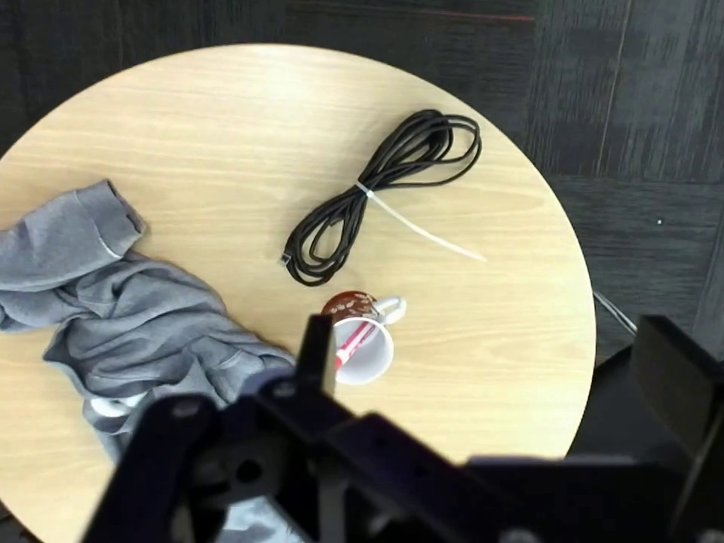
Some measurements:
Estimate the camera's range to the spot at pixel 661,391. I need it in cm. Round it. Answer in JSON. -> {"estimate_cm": 14}
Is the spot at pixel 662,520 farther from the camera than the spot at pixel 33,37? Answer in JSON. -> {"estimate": false}
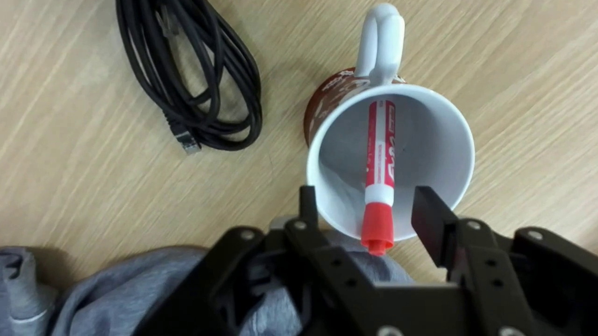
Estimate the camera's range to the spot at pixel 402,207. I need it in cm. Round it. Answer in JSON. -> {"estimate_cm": 21}
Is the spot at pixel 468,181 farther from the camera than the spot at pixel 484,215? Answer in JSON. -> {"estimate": false}
